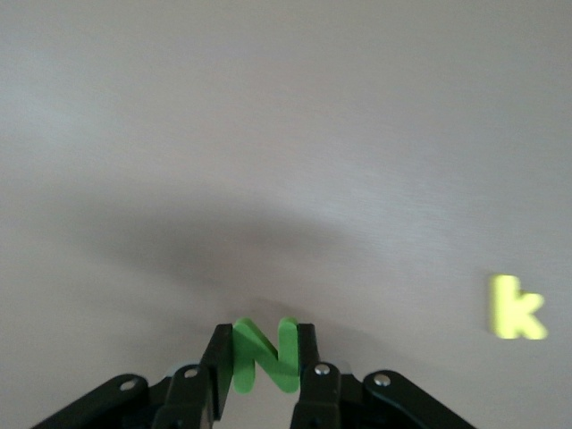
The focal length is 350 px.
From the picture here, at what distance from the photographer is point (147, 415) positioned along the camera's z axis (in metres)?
0.10

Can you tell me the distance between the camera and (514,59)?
7.53 inches

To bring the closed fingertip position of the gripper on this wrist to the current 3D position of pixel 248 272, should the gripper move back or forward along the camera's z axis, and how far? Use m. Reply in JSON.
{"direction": "forward", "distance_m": 0.028}

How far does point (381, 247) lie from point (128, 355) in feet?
0.50

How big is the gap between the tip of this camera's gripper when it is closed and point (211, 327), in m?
0.04

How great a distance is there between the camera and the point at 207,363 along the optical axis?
4.90 inches

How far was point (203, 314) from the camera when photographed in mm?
192

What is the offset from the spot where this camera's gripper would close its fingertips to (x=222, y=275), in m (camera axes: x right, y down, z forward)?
(-0.025, -0.027, 0.028)

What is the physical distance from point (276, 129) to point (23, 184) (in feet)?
0.49

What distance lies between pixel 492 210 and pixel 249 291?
0.14 meters

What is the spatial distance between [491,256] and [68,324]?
23.9 cm

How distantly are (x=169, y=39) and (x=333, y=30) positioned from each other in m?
0.10

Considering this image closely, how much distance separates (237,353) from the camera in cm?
14.5

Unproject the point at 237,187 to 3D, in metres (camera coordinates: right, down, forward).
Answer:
(-0.028, -0.016, 0.194)

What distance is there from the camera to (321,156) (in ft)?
0.63

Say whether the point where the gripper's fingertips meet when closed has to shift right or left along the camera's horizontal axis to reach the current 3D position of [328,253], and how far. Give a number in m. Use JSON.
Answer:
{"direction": "right", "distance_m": 0.033}

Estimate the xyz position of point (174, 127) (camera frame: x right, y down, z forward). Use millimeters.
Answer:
(-64, -50, 196)

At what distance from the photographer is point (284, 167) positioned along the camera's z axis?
0.634 feet

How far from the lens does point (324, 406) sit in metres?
0.09

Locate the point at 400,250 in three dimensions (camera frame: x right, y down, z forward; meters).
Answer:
(0.062, 0.019, 0.189)

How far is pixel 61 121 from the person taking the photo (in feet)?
0.65

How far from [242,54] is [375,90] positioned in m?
0.08
